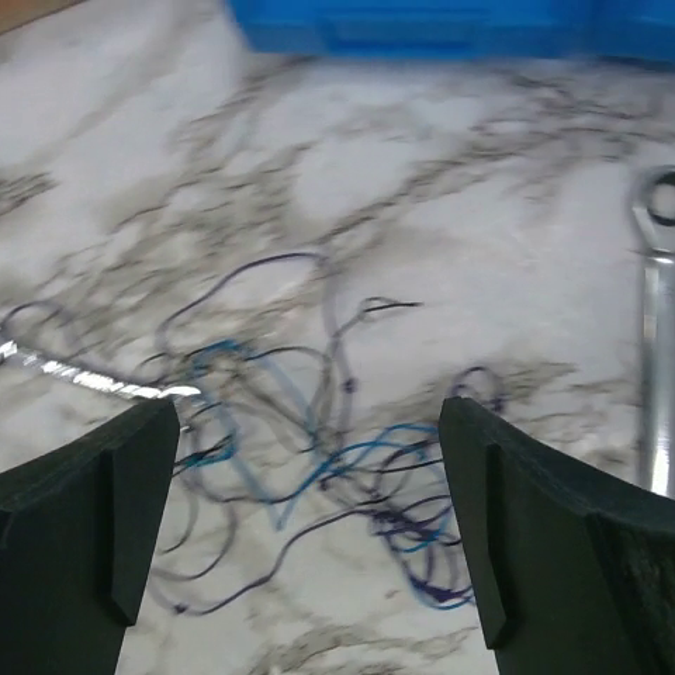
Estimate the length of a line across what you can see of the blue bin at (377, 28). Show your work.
True span: about 15.0 cm
Edge pixels: (242, 29), (587, 29)
Apparent span = 587 - 242 = 345 px
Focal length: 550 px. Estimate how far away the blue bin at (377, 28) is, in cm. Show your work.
Depth = focal length * true span / apparent span = 550 * 15.0 / 345 = 23.9 cm
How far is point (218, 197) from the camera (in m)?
0.306
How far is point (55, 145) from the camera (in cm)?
32.1
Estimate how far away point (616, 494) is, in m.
0.082
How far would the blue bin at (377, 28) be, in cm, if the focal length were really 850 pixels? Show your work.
Depth = focal length * true span / apparent span = 850 * 15.0 / 345 = 37.0 cm
